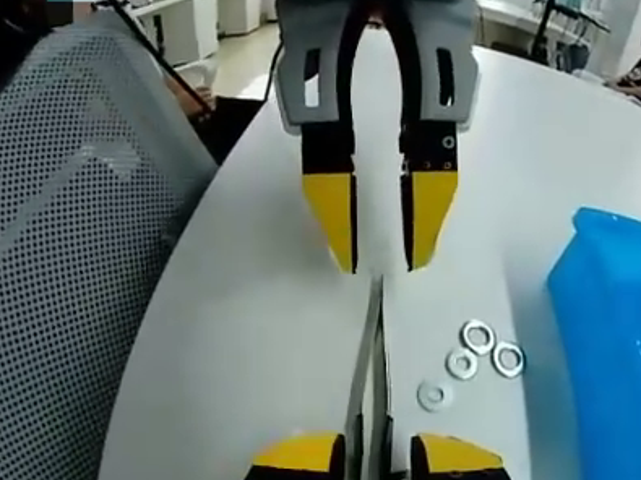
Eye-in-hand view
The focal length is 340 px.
Is point (244, 12) farther from the camera than point (524, 390)?
a) Yes
b) No
=> a
Taking the tweezers at (367, 355) as the closer one, how much farther is point (255, 28)?
a) 5.760 meters
b) 9.614 meters
c) 3.451 meters
d) 16.047 meters
=> c
Give me the range from the camera to point (442, 57).
a) 0.037 meters
b) 0.126 meters
c) 0.020 meters
d) 0.068 meters
=> b
Can you measure the tweezers at (367, 355) to point (487, 347)?
a) 0.059 meters
b) 0.110 meters
c) 0.203 meters
=> a
